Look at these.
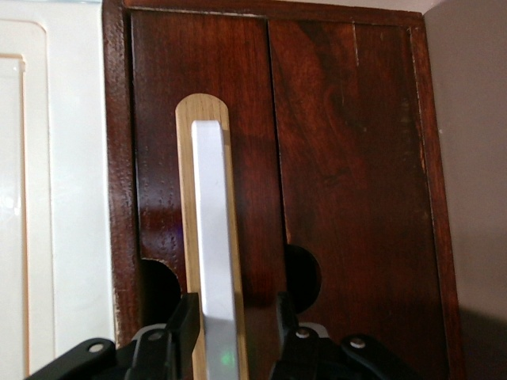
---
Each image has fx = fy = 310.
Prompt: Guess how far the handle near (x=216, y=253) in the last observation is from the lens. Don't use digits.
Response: fourteen centimetres

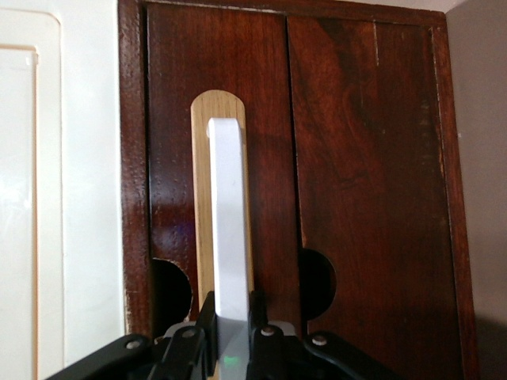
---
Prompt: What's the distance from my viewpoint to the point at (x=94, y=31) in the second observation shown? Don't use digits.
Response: sixteen centimetres

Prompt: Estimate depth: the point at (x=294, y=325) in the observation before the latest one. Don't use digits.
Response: twelve centimetres

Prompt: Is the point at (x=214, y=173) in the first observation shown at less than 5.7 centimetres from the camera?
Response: no

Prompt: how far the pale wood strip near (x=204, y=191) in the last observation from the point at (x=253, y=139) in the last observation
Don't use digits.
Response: four centimetres

